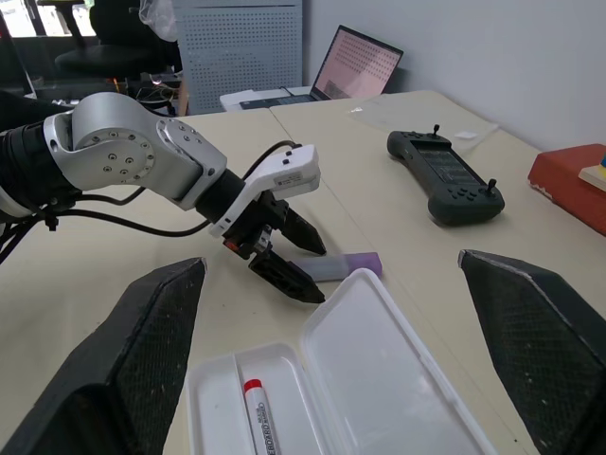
Find the depth of point (422, 94). (Unit: inches) -> 32.7 inches
From where this photo was taken, how far away is point (434, 96) (inches)? -> 32.5 inches
is point (540, 423) behind point (192, 63) depth-wise
(yes/no) -> no
Tell me the distance from the camera to point (588, 178). (Unit: inches) -> 17.1 inches
camera to point (69, 323) distance pls
(Unit: inches) -> 12.9 inches
How far off is point (92, 96) from whoever took this picture (inches)? -> 11.2 inches
